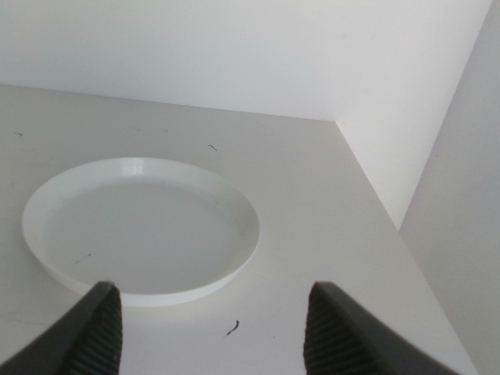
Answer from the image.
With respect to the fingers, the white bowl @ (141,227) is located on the left.
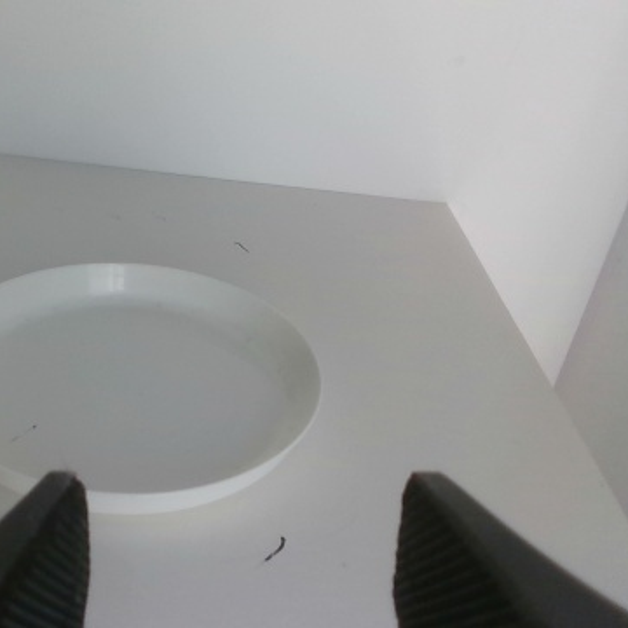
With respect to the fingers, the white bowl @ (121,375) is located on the left.
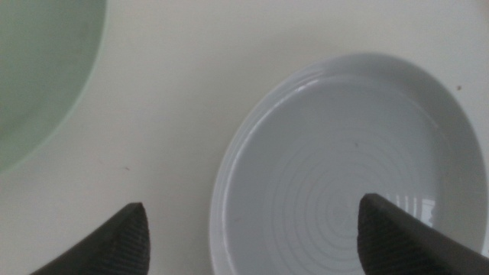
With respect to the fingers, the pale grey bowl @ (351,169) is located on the right.
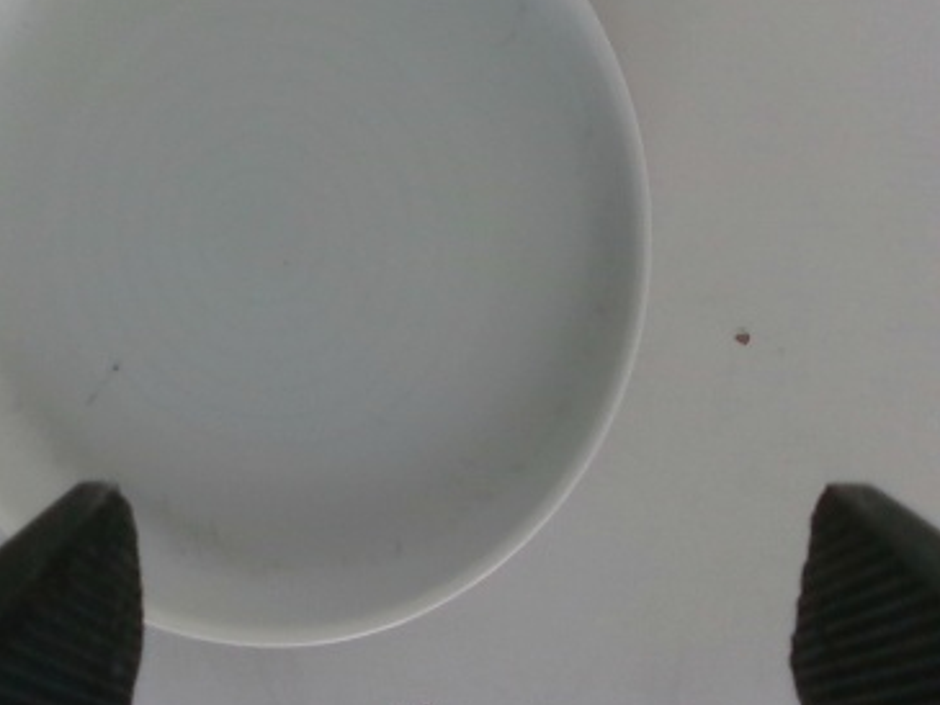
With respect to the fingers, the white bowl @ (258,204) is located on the left.
